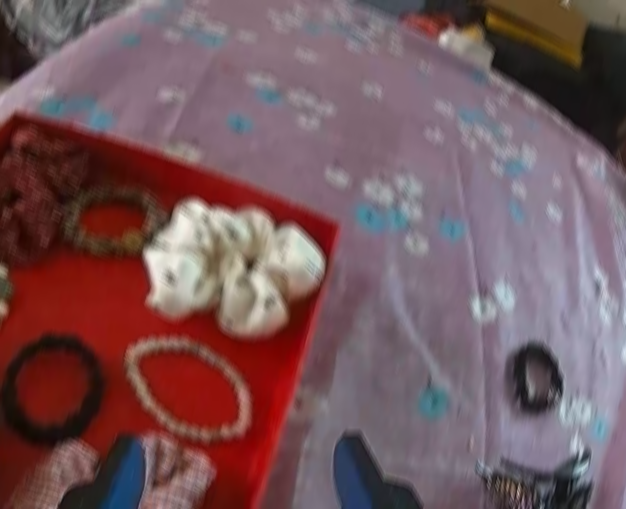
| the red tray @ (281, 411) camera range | 20 cm |
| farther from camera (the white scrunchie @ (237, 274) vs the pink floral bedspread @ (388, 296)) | The pink floral bedspread |
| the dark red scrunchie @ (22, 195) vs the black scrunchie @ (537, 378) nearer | The dark red scrunchie |
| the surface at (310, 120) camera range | 38 cm |
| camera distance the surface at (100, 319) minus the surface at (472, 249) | -14 cm |
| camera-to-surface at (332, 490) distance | 21 cm |
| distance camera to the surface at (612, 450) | 30 cm |
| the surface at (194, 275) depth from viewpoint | 22 cm |
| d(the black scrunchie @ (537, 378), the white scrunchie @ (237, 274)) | 24 cm |
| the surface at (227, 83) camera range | 38 cm |
